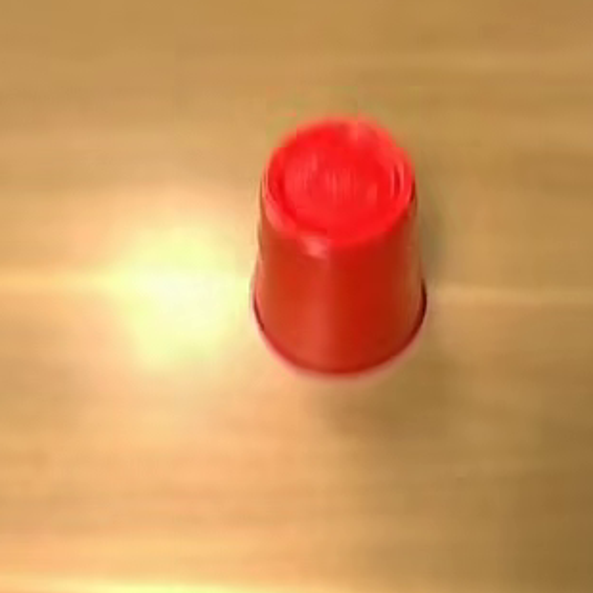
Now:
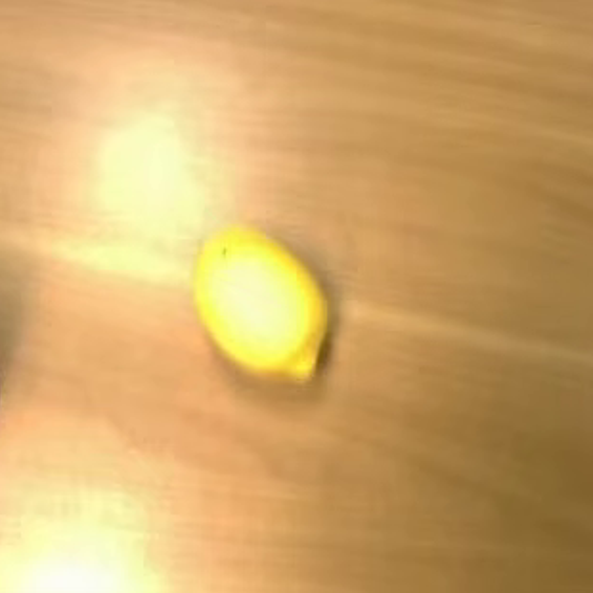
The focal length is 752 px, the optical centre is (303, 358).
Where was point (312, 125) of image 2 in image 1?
hidden
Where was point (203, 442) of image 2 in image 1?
[272, 411]
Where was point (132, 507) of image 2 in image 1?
[220, 473]
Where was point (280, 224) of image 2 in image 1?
hidden
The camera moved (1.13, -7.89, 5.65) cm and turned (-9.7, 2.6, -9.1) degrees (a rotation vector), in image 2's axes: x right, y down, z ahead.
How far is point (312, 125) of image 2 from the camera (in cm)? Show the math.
Same point in image 1: hidden, so can't triangulate
Depth ≈ 35.6 cm
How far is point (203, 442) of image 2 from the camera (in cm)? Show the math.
Same point in image 1: (272, 411)
Lens distortion: small
Without the rotation = (272, 411) rotated by (9.7, -2.6, 9.1) degrees = (240, 275)
Parallax in y = 275 − 442 = -167 px
Pixels from centre = 275 − 358 = -83 px
Depth = (focal length × move down − pixels from centre × move ahead) / parallax = (752 × (-7.89) − (-83) × 5.65) / (-167) = (-5933.28 − (-468.95)) / (-167) = -5464.33 / (-167) = 32.7 cm
